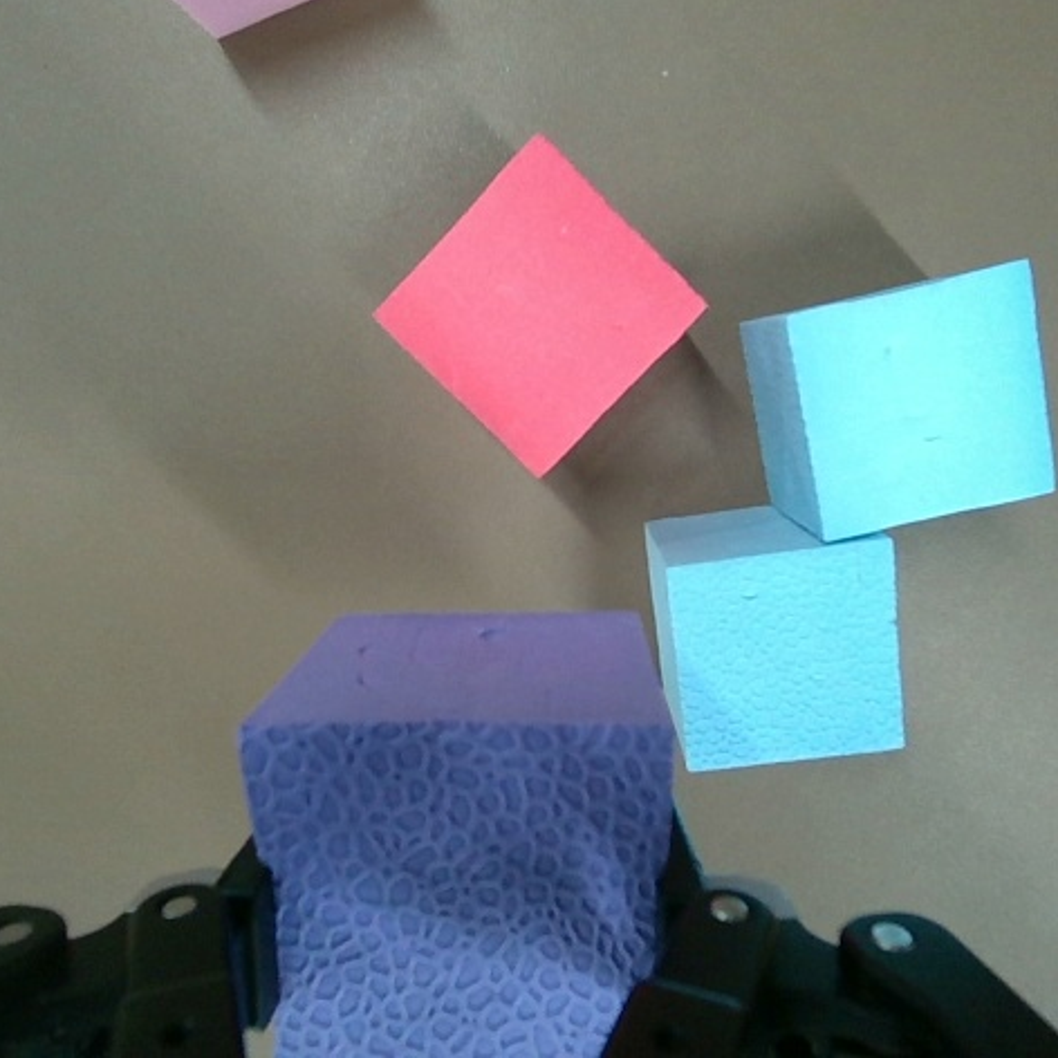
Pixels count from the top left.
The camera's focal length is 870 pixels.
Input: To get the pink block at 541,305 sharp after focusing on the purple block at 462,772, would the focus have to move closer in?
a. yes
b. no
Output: b
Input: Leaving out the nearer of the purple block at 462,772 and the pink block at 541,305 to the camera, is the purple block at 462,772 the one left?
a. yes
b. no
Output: b
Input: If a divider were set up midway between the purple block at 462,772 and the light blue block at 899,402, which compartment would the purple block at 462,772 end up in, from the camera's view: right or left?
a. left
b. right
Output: a
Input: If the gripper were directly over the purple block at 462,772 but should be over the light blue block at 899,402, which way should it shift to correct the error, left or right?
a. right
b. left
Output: a
